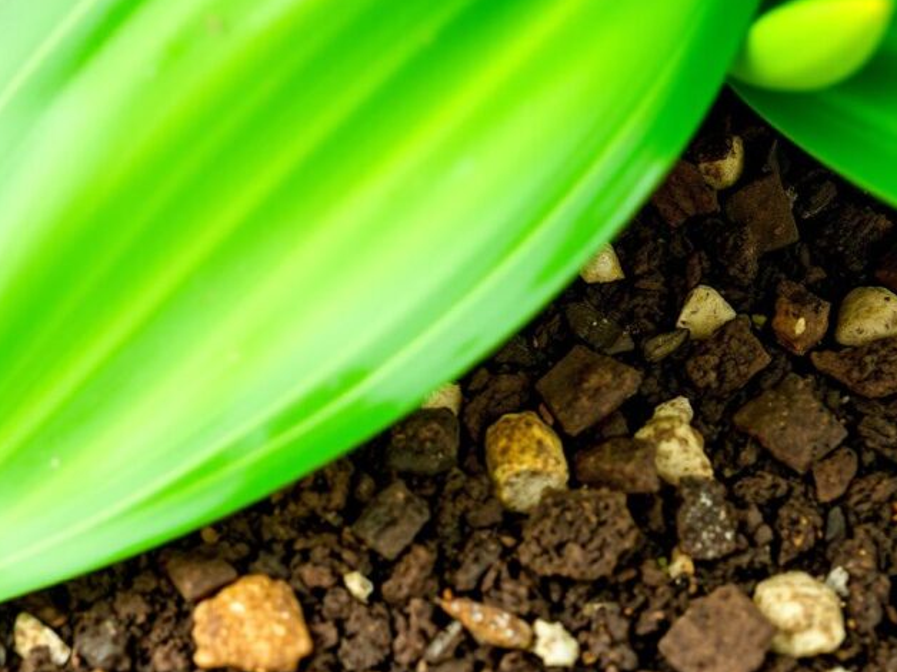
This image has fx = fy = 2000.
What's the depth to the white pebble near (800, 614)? 21.5cm
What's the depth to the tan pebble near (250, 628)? 21.3cm
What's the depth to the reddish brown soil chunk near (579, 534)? 21.7cm
